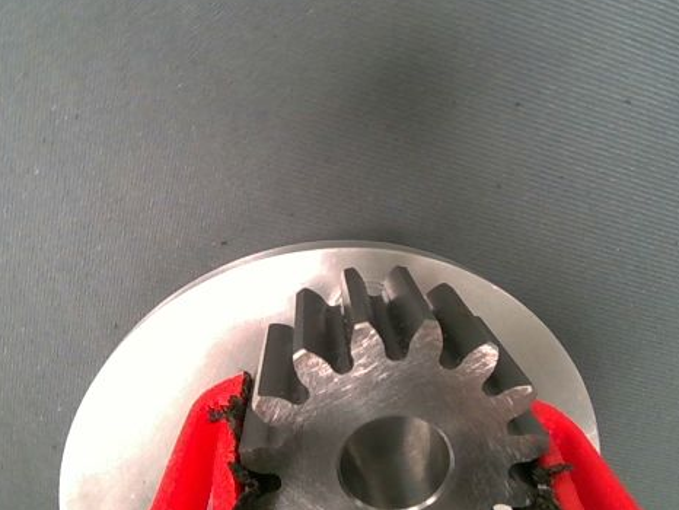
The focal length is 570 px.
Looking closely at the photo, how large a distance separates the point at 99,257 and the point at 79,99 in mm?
34

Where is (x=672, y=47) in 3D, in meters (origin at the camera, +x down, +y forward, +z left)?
(-0.047, 0.129, -0.075)

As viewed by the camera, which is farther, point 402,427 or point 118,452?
point 118,452

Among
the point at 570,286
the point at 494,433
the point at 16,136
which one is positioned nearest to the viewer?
the point at 494,433

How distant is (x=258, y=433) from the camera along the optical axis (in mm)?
76

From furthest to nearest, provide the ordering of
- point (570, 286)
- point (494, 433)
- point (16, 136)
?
point (570, 286)
point (16, 136)
point (494, 433)

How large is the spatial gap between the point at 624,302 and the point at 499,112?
5.9 centimetres

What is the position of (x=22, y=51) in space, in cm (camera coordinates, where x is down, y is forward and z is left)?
(-4.1, 11.3, 6.4)

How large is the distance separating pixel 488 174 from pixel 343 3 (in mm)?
49

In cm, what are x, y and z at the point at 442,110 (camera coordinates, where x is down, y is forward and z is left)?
(-3.2, 12.6, -2.3)

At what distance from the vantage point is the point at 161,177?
0.12m

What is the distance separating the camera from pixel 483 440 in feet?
0.25

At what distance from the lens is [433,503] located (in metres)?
0.08

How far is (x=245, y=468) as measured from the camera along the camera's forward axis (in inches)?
2.95

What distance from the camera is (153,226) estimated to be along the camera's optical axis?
125mm

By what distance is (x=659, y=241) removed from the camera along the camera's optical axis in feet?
0.46

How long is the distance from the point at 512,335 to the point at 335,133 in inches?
2.49

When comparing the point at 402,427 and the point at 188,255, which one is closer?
the point at 402,427

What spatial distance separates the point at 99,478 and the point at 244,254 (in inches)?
2.49

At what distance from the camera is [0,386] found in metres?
0.13

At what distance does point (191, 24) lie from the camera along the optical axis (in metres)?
0.12

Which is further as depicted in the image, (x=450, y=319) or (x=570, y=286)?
(x=570, y=286)
